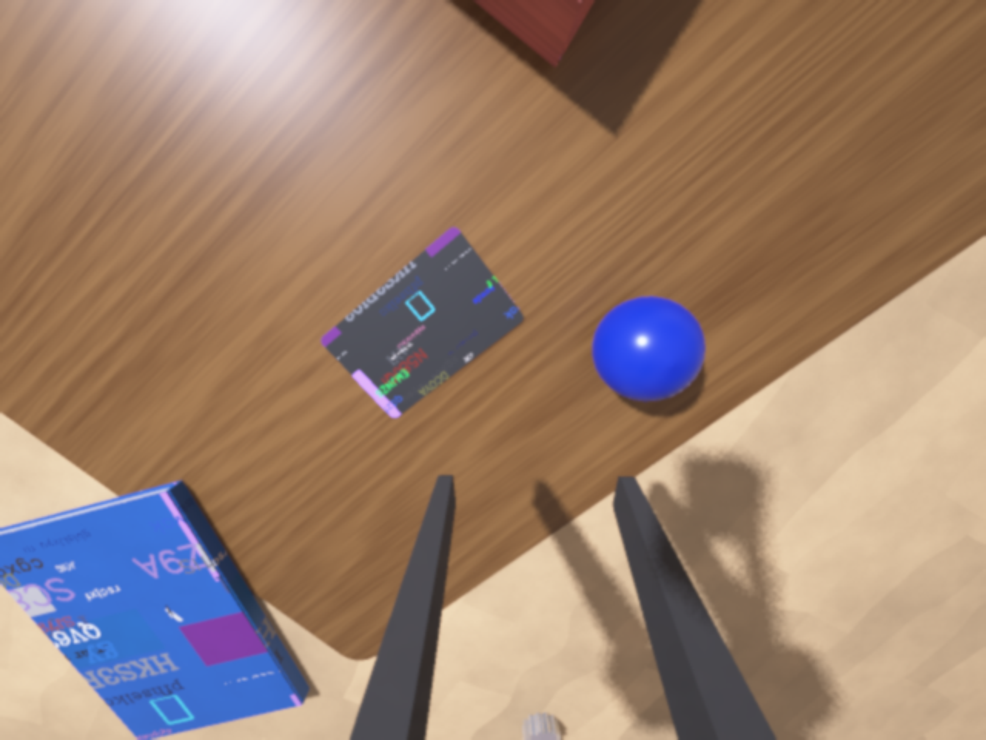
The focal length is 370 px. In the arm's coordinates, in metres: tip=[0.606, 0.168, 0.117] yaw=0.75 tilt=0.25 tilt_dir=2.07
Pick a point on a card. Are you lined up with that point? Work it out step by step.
Card: at (424, 324)
Going straight down, the gripper lands at: (516, 410)
Offset right in the image ≈ -0.046 m
Offset up in the image ≈ 0.047 m
Image right, in the arm's axes = (cos(yaw), sin(yaw)) = (cos(0.75), sin(0.75)) = (0.732, 0.682)
Image up, in the arm's axes = (-sin(yaw), cos(yaw)) = (-0.682, 0.732)
Move = offset right * image right + offset up * image up = -0.046 * (0.732, 0.682) + 0.047 * (-0.682, 0.732) = (-0.066, 0.003) m
Goal = tip + move = (0.606, 0.168) + (-0.066, 0.003) = (0.540, 0.171) m
Distance to move = sqrt((-0.066)^2 + 0.003^2) = 0.066 m
Lined up (within 0.02 m)? 0.066 >= 0.02, so no
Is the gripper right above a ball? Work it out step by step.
Ball: at (649, 349)
Going straight down, the gripper lands at: (516, 410)
Offset right in the image ≈ 0.047 m
Offset up in the image ≈ 0.043 m
Image right, in the arm's axes = (cos(yaw), sin(yaw)) = (cos(0.75), sin(0.75)) = (0.732, 0.682)
Image up, in the arm's axes = (-sin(yaw), cos(yaw)) = (-0.682, 0.732)
Move = offset right * image right + offset up * image up = 0.047 * (0.732, 0.682) + 0.043 * (-0.682, 0.732) = (0.005, 0.064) m
Goal = tip + move = (0.606, 0.168) + (0.005, 0.064) = (0.611, 0.232) m
Distance to move = sqrt(0.005^2 + 0.064^2) = 0.064 m
Lined up (within 0.02 m)? 0.064 >= 0.02, so no
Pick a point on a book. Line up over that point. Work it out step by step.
Book: at (150, 612)
Going straight down, the gripper lands at: (516, 410)
Offset right in the image ≈ -0.214 m
Offset up in the image ≈ -0.117 m
Image right, in the arm's axes = (cos(yaw), sin(yaw)) = (cos(0.75), sin(0.75)) = (0.732, 0.682)
Image up, in the arm's axes = (-sin(yaw), cos(yaw)) = (-0.682, 0.732)
Move = offset right * image right + offset up * image up = -0.214 * (0.732, 0.682) + (-0.117) * (-0.682, 0.732) = (-0.077, -0.232) m
Goal = tip + move = (0.606, 0.168) + (-0.077, -0.232) = (0.529, -0.064) m
Distance to move = sqrt((-0.077)^2 + (-0.232)^2) = 0.244 m
Lined up to begin with (within 0.02 m)? 0.244 >= 0.02, so no
